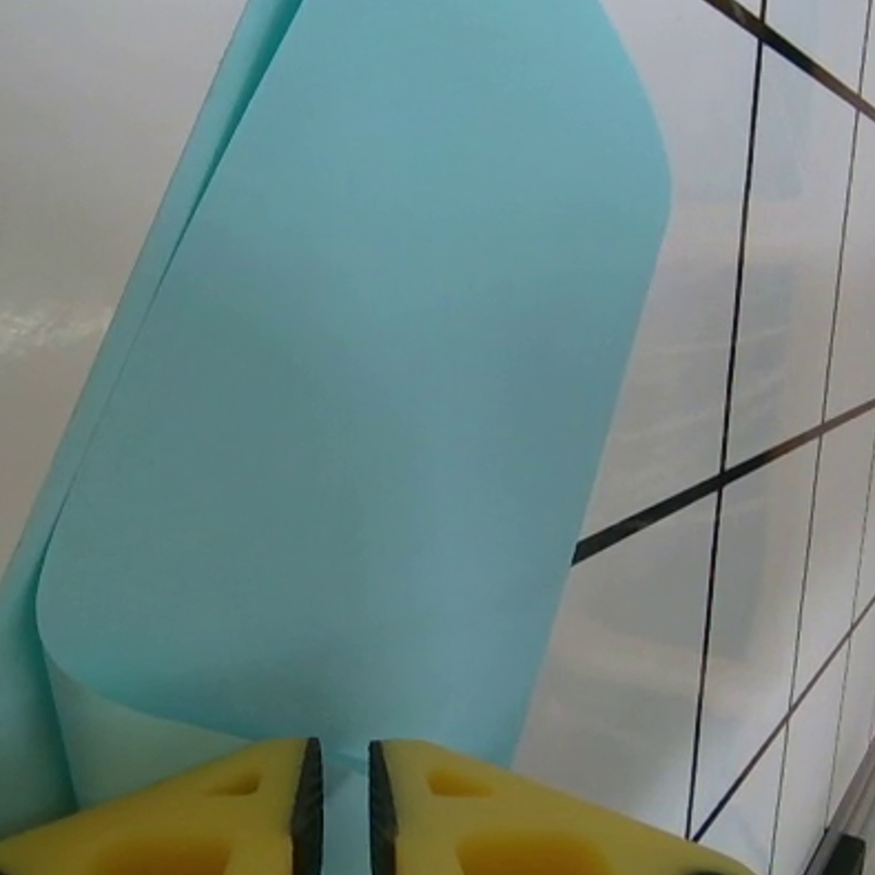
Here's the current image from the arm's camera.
(1) Report the distance the curled paper at pixel column 382, row 413 lies ahead of the fingertips along the gripper's heading. [inches] Round it.
Solution: The forward offset of the curled paper at pixel column 382, row 413 from the gripper's fingertips along the approach axis is 1 inch.
(2) If the jaws kept going straight ahead, would they pass within 1.6 inches of the curled paper at pixel column 382, row 413?
Solution: Yes.
